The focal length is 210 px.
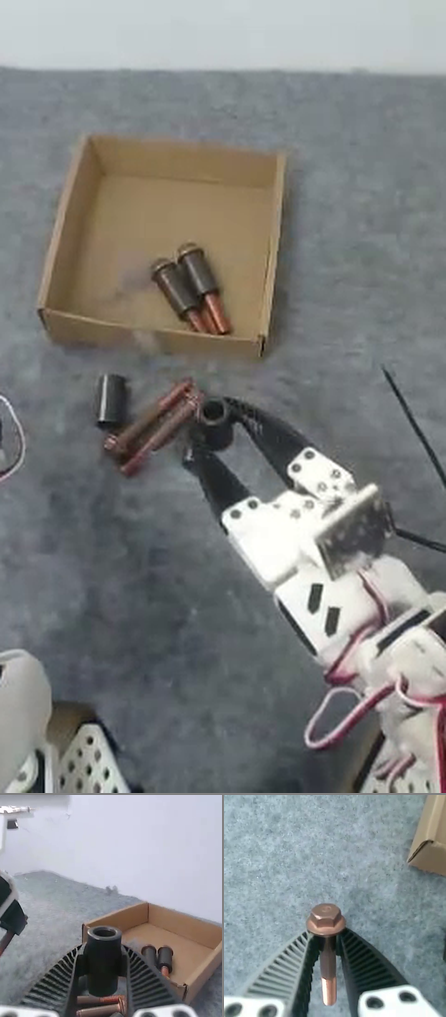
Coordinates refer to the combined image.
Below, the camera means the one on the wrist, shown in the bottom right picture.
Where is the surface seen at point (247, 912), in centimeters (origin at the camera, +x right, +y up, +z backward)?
(-7.4, -0.6, -18.1)

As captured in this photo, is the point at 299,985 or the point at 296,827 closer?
the point at 299,985

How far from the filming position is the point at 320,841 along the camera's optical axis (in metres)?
0.189

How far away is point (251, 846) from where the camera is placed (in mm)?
191

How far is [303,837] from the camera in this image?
0.190m

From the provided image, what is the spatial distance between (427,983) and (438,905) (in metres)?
0.064

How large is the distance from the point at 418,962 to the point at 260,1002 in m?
0.131

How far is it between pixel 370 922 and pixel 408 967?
0.047 meters

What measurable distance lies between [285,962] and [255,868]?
0.118m

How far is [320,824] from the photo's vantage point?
7.57 inches

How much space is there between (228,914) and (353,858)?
118mm

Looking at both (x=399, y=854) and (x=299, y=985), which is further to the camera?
(x=399, y=854)

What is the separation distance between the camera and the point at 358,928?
0.172 metres

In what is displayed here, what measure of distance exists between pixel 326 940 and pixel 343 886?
2.88 inches

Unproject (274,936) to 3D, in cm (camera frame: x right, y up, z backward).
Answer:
(-5.0, -2.5, -17.5)

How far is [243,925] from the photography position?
0.180m

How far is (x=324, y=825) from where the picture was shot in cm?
19.2

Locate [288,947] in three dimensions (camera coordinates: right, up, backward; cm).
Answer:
(-2.4, -2.1, -10.7)

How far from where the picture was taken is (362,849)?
0.606 feet

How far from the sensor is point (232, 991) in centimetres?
17.0
